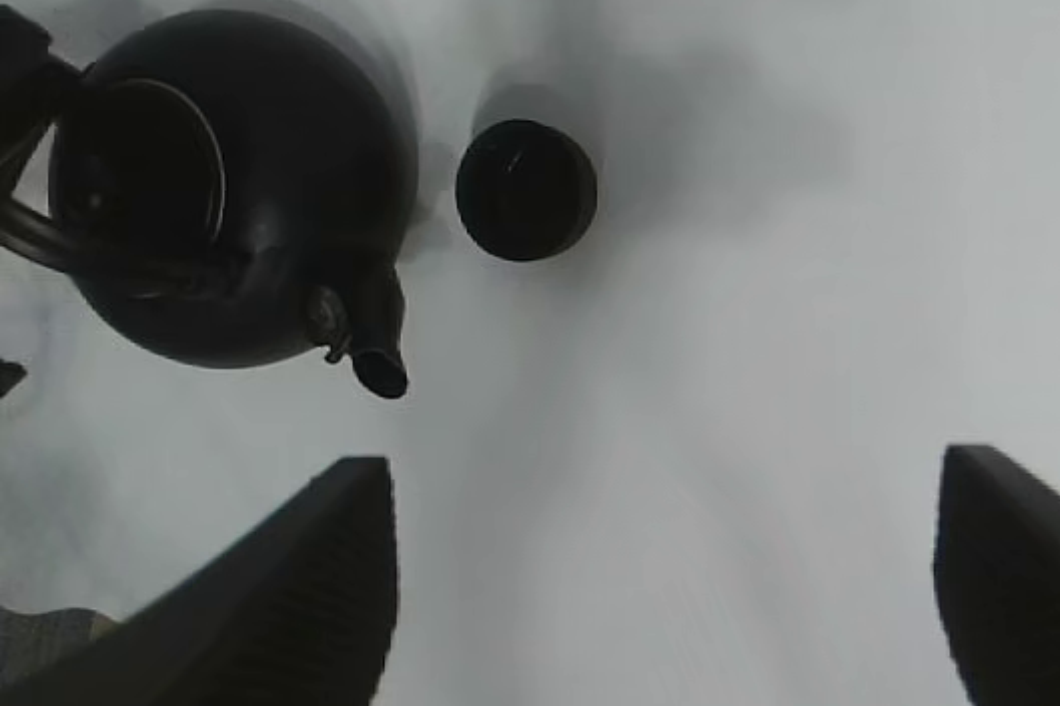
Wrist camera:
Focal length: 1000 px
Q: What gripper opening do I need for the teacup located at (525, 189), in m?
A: I'd say 0.054 meters.
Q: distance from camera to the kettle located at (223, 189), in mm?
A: It's about 339 millimeters away.
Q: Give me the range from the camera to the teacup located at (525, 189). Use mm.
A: I'd say 385 millimeters.
